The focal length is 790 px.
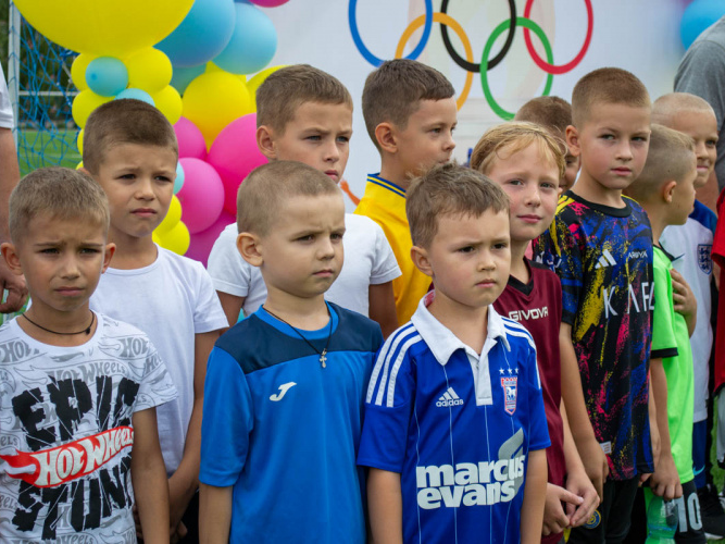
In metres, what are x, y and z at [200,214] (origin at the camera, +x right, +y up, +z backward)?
(-0.84, 0.30, -4.10)

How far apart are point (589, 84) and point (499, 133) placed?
1.98ft

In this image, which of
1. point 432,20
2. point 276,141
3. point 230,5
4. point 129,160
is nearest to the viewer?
point 129,160

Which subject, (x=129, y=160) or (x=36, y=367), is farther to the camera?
(x=129, y=160)

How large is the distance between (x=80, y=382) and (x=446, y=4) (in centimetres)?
456

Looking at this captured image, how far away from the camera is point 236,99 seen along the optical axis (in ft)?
14.2

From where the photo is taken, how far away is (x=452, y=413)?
195 cm

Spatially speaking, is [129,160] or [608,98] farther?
[608,98]

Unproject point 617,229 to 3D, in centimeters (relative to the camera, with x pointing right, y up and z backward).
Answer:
(86, 14, -265)

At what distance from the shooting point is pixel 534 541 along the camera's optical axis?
80.0 inches

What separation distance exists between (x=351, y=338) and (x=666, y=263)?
1.50 meters

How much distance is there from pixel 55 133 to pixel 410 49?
2688 mm

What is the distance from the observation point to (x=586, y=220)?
2620 mm

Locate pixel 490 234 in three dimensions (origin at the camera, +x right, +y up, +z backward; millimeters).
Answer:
(327, 96, -2006)

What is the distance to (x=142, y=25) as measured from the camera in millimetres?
3402

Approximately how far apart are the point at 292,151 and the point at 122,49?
1.38 metres

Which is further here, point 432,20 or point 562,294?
point 432,20

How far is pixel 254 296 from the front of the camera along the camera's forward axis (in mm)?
2402

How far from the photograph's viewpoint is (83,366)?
6.20ft

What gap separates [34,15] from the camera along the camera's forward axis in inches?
131

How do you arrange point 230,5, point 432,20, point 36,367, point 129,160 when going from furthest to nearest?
point 432,20 → point 230,5 → point 129,160 → point 36,367

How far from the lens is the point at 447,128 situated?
281cm

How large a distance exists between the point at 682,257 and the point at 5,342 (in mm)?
2748
